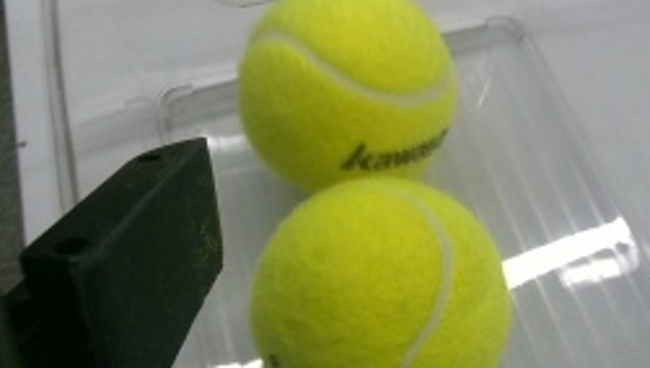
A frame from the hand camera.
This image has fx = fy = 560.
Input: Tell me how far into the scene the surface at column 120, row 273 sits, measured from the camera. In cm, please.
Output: 7.6 cm
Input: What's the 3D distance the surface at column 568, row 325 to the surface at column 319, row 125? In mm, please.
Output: 103 mm
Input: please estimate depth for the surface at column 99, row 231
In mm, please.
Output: 76 mm
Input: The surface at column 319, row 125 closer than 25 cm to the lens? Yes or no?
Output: Yes
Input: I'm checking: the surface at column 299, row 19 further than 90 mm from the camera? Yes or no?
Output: Yes
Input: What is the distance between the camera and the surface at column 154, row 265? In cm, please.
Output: 8.4 cm
